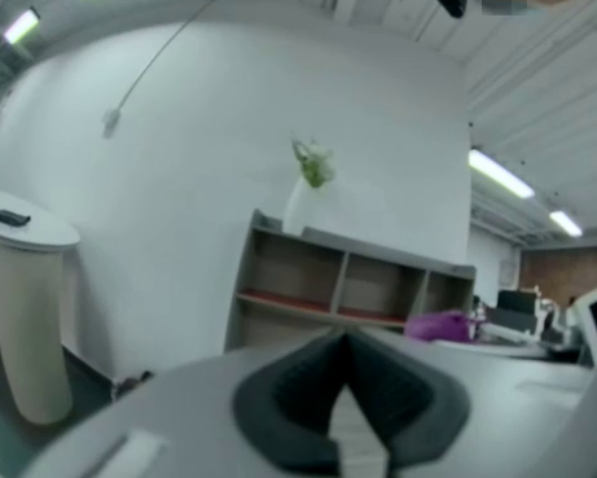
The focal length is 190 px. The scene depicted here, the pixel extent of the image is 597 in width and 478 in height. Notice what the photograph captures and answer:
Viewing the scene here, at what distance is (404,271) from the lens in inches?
27.60

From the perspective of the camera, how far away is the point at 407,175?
757mm

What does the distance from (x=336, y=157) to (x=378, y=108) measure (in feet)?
1.255

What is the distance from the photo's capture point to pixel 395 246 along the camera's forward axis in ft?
2.383

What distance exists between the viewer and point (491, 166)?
1.236m

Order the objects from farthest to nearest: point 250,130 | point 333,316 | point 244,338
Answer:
point 250,130 → point 244,338 → point 333,316

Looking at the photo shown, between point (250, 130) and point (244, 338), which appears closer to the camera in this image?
point (244, 338)

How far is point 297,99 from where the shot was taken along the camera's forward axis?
77.6cm

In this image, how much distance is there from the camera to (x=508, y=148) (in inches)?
52.03

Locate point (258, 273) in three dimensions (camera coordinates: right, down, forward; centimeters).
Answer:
(-14.6, 12.6, 71.2)

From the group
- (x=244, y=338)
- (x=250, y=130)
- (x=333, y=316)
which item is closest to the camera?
(x=333, y=316)

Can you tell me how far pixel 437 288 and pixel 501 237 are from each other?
547.2 centimetres

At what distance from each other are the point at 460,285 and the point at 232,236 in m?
0.954

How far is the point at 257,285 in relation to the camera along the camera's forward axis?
27.91 inches

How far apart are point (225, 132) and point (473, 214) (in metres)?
4.633

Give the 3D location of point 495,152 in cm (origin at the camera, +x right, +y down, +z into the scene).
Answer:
(234.9, -108.7, 149.3)

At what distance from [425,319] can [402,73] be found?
4.371 feet

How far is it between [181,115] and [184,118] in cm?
2.4

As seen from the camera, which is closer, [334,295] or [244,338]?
[334,295]

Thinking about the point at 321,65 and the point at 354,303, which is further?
the point at 321,65

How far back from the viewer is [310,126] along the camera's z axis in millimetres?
765

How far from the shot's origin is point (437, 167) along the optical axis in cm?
76.7

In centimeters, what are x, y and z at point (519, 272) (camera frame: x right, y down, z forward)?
(606.1, 105.5, 325.3)
